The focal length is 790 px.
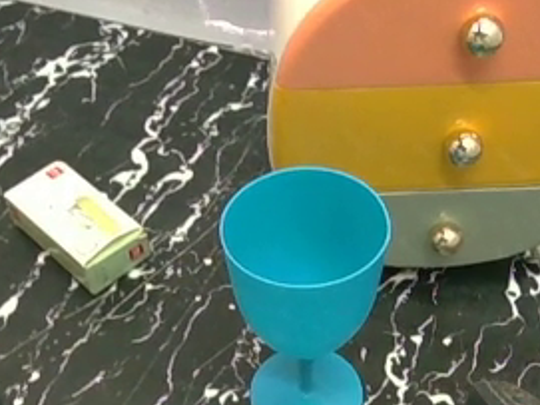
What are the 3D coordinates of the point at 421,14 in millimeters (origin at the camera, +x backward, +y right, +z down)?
(-426, 79, -97)

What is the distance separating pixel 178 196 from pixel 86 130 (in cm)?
12.7

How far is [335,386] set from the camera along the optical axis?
50.9cm

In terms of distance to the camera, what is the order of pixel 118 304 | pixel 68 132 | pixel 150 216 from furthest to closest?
pixel 68 132, pixel 150 216, pixel 118 304

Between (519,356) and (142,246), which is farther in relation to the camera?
(142,246)

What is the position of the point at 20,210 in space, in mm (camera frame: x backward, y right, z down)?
(-605, -191, 7)

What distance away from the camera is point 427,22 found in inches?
16.88

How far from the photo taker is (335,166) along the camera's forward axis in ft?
1.621

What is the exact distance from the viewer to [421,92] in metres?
0.457

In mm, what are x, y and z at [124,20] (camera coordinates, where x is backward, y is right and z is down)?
(-846, -151, -186)

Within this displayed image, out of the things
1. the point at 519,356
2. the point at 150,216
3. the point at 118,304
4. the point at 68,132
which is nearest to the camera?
the point at 519,356

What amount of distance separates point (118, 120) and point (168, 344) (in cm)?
25.9

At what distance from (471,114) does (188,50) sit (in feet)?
1.317

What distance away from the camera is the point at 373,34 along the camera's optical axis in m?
0.434

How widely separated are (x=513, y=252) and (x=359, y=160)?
5.64 inches

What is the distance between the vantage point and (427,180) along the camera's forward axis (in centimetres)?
50.0

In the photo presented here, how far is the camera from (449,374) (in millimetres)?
517

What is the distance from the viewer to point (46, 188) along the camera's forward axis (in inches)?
24.25

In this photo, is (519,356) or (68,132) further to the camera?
(68,132)

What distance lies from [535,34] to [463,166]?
91 mm

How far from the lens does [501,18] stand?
42.7 centimetres

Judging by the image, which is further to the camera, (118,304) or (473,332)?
(118,304)

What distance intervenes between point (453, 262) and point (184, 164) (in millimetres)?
251
